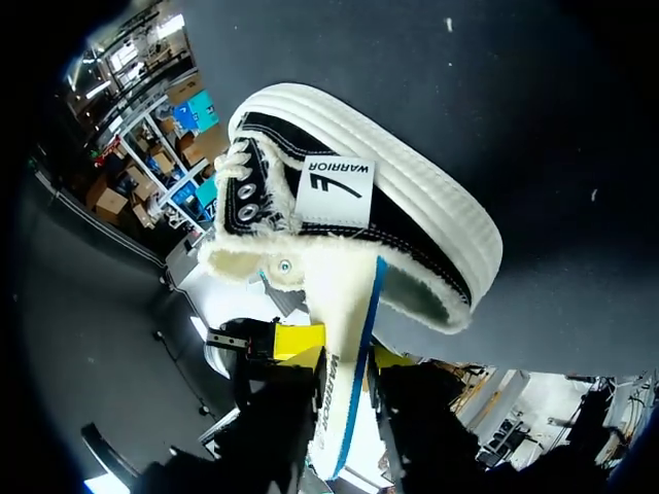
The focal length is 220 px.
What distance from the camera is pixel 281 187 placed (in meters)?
0.11

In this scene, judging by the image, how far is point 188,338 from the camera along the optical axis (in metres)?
2.74

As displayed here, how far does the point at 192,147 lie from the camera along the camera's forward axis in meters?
1.85

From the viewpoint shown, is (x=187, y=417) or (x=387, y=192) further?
(x=187, y=417)

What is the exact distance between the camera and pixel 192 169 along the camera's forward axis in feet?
6.90

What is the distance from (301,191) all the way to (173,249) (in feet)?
14.66

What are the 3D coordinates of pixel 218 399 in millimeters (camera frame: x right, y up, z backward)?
(-1973, -2157, -2497)

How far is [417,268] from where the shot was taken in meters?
0.10

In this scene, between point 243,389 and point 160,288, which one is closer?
point 243,389

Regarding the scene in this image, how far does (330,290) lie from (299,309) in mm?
3280

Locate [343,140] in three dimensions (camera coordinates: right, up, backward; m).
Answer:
(0.000, 0.067, -0.105)

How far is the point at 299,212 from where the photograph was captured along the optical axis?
10.1 centimetres

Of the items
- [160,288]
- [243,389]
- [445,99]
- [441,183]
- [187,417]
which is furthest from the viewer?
[160,288]

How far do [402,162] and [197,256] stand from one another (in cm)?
408.6

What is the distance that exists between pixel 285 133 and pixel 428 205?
95 millimetres

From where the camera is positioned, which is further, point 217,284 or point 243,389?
point 217,284

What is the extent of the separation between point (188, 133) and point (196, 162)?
0.42 metres

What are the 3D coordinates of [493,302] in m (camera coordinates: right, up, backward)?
(0.112, -0.029, -0.132)

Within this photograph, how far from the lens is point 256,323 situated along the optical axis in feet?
0.69

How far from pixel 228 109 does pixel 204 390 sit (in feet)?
12.28

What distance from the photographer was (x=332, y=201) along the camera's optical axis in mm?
100

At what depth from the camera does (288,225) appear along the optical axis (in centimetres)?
9.8

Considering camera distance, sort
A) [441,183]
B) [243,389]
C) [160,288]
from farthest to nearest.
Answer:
1. [160,288]
2. [243,389]
3. [441,183]
